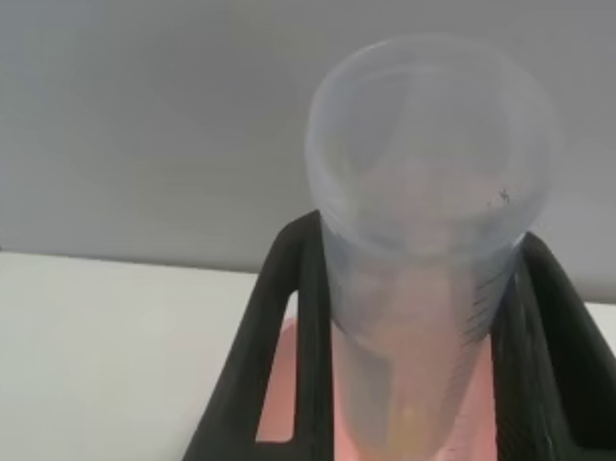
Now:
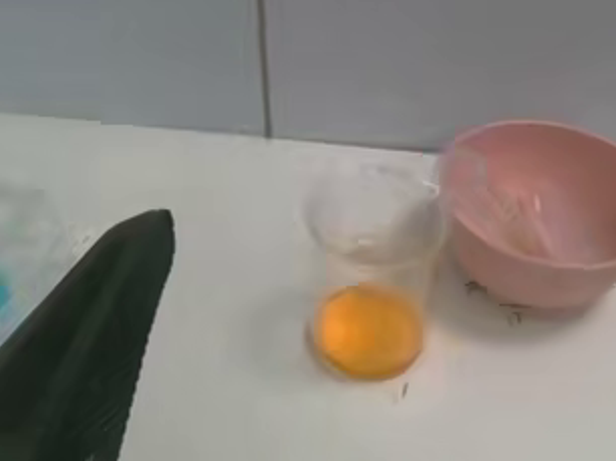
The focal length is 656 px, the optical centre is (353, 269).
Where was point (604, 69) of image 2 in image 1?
[565, 160]
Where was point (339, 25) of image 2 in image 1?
[58, 83]
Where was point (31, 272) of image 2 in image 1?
out of view
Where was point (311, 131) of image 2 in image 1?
[67, 242]
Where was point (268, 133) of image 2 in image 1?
out of view
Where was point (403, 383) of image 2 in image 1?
out of view
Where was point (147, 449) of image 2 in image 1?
out of view
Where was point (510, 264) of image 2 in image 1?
out of view
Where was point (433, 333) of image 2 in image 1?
out of view
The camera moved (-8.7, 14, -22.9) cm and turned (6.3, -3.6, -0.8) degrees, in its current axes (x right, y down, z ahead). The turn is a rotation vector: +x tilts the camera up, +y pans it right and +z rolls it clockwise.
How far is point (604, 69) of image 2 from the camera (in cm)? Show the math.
In image 1: (565, 160)
Lens distortion: small
Corrected for the turn = (565, 160) rotated by (-6.3, 3.6, 0.8) degrees = (610, 235)
Disparity in y = 235 - 69 = 166 px
Pixels from centre = 235 - 269 = -34 px
Depth = (focal length · move down - pixels from centre · move ahead) / disparity = (656 · 14 - (-34) · (-22.9)) / 166 = (9184 - 778.6) / 166 = 8405.4 / 166 = 50.6 cm
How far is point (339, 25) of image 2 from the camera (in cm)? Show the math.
In image 1: (58, 83)
Lens distortion: small
Corrected for the turn = (58, 83) rotated by (-6.3, 3.6, 0.8) degrees = (115, 159)
Disparity in x = 115 - 339 = -224 px
Pixels from centre = 115 - 353 = -238 px
Depth = (focal length · move right - pixels from centre · move ahead) / disparity = (656 · (-8.7) - (-238) · (-22.9)) / (-224) = (-5707.2 - 5450.2) / (-224) = -11157.4 / (-224) = 49.8 cm
